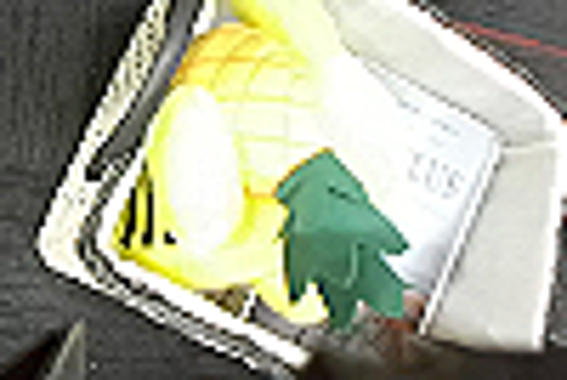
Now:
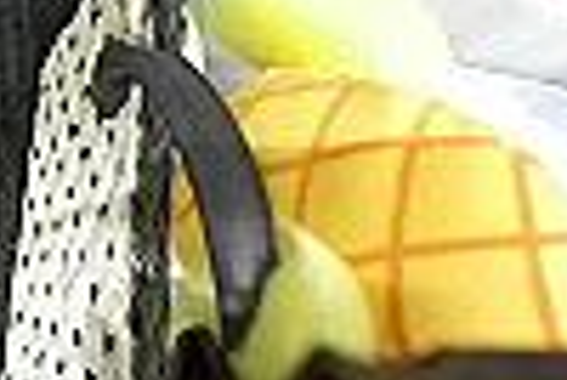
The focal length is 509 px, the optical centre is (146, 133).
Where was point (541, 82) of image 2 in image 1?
[469, 116]
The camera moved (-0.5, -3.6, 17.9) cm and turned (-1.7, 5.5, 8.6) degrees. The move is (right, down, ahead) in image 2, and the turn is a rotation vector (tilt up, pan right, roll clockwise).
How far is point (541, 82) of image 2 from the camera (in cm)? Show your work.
Same point in image 1: (469, 116)
Lens distortion: small
Corrected for the turn = (469, 116) rotated by (1.7, -5.5, -8.6) degrees = (398, 60)
Shift in x = 398 - 541 = -143 px
Pixels from centre = 398 - 146 = 252 px
Depth = (focal length × move right - pixels from centre × move ahead) / shift = (509 × (-0.5) - 252 × 17.9) / (-143) = (-254.5 - 4510.8) / (-143) = -4765.3 / (-143) = 33.3 cm
